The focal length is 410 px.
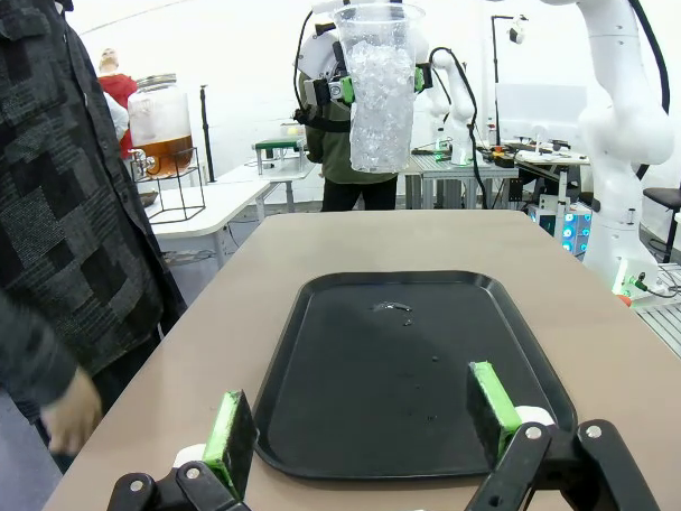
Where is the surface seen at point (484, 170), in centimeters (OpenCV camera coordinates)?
(81.4, -48.1, 217.1)

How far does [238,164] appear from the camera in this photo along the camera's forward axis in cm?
351.2

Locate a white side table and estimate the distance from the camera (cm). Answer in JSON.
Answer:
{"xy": [214, 204], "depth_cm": 107.6}

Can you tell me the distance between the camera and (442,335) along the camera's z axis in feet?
1.397

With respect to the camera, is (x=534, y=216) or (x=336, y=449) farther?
(x=534, y=216)

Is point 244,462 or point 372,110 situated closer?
point 244,462

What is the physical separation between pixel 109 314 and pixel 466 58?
10.948ft

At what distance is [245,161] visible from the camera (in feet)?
11.478

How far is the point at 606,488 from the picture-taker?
69 millimetres

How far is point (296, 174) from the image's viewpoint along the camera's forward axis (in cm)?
240.4

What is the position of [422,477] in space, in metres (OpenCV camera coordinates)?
(0.056, 0.151, 0.244)

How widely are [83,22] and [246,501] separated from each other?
4662 mm

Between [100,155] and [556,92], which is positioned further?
[556,92]

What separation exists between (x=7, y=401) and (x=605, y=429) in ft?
7.294

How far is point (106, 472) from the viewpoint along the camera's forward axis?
25.7 cm

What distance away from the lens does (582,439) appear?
8.6 centimetres

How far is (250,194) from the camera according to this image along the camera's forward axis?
3.835 ft

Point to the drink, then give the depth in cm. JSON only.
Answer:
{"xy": [165, 154], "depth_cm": 90.7}

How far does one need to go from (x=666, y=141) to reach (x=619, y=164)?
0.376 ft
